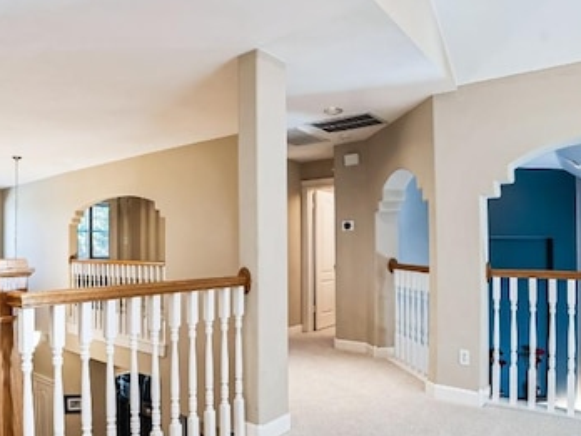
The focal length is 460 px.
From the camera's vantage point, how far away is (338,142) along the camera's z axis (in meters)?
5.07

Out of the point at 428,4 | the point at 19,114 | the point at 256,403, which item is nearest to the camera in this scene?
the point at 256,403

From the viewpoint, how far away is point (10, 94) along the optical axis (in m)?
3.22

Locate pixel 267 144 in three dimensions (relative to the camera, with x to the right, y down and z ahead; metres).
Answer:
(-0.14, -0.41, 2.63)

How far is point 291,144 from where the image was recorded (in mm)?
4992

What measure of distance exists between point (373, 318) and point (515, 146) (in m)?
2.19

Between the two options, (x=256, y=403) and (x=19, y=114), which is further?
(x=19, y=114)

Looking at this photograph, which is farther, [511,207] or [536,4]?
[511,207]

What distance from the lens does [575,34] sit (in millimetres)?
2988

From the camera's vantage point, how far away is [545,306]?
6.50 metres

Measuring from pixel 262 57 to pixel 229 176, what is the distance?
2.22 meters

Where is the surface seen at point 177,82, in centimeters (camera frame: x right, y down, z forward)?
(-77, -90, 311)

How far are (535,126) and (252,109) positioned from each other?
1.90 meters

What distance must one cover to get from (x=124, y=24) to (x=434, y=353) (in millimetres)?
2966

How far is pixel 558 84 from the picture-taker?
316 centimetres

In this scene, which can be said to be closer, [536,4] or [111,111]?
[536,4]

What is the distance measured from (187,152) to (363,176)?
195 centimetres

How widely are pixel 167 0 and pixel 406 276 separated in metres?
3.12

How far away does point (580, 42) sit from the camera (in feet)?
9.91

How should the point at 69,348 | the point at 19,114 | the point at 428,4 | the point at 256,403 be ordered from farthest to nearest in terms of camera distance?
the point at 69,348 > the point at 19,114 > the point at 428,4 > the point at 256,403

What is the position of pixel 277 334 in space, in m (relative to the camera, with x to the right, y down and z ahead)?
(-0.08, 0.69, 2.64)

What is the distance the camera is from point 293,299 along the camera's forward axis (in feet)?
19.7

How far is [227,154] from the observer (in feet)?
15.7
